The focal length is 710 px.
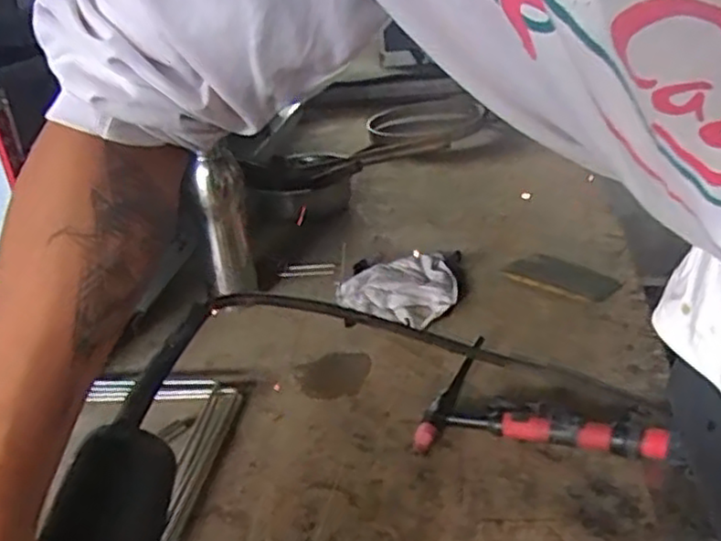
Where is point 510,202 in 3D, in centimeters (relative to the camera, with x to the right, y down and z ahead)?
(24.3, -11.0, 114.7)

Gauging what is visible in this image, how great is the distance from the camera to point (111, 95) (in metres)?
0.360

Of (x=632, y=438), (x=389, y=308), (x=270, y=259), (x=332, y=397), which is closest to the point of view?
(x=632, y=438)

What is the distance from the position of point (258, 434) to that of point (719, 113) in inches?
21.40

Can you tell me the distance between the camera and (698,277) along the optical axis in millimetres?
484

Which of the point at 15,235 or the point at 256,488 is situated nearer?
the point at 15,235

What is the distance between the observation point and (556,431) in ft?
1.981

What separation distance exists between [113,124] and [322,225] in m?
0.738

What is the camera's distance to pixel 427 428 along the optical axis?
24.76 inches

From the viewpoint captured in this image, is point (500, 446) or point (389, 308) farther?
point (389, 308)

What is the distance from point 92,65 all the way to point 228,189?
1.613ft

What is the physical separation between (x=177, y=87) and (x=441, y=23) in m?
0.135

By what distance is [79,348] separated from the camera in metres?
0.358

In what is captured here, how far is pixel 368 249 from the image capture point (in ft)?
3.333

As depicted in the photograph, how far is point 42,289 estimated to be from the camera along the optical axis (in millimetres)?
355

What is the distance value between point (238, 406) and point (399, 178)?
738mm

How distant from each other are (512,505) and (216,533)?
237mm

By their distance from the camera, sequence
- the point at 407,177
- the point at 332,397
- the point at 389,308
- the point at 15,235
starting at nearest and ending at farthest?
the point at 15,235, the point at 332,397, the point at 389,308, the point at 407,177

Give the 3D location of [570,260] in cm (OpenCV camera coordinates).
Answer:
(27.9, -1.3, 94.0)

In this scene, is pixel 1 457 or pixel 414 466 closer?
pixel 1 457

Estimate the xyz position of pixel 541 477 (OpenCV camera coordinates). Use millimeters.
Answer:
(151, 173, 590)

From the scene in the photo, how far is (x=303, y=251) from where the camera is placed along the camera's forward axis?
3.526 ft

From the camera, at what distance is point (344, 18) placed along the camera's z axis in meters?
0.350
